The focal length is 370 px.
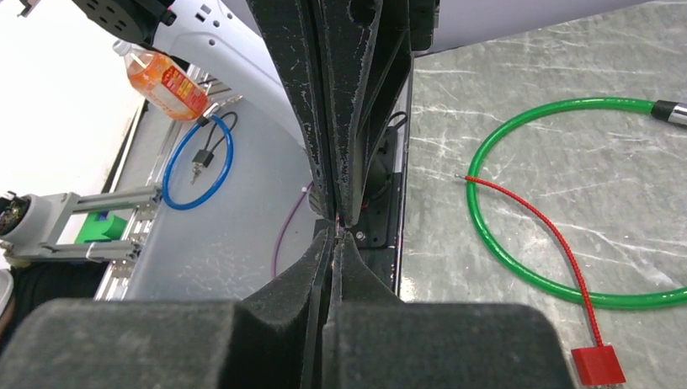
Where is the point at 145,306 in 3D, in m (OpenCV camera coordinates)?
(-0.018, 0.010, 0.034)

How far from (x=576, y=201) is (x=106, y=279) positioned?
0.795 metres

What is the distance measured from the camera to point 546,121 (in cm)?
47.6

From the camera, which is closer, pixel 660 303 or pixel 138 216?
pixel 660 303

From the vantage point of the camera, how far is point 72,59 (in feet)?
5.535

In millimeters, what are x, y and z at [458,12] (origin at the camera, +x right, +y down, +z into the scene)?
(187, -296, 587)

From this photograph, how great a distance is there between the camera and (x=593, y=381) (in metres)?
0.312

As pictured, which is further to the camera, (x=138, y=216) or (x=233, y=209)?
(x=138, y=216)

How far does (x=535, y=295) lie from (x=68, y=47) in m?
2.116

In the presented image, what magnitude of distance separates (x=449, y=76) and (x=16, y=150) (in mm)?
1597

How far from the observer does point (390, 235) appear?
1.605 ft

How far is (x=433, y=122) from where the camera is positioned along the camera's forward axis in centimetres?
55.4

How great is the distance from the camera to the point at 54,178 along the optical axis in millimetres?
1493

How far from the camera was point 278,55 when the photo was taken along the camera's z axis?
11.6cm

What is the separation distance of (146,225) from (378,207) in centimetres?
49.3

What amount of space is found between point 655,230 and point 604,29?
0.308 metres

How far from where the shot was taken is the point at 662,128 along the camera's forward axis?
1.349ft

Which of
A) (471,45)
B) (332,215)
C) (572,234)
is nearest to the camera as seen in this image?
(332,215)

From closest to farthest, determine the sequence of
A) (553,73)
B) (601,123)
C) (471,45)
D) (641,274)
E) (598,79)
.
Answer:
(641,274) → (601,123) → (598,79) → (553,73) → (471,45)

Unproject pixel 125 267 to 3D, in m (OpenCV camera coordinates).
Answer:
(-0.414, 0.138, 0.693)

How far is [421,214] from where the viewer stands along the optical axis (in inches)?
19.27

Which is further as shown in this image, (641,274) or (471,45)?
(471,45)

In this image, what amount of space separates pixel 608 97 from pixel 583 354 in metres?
0.323
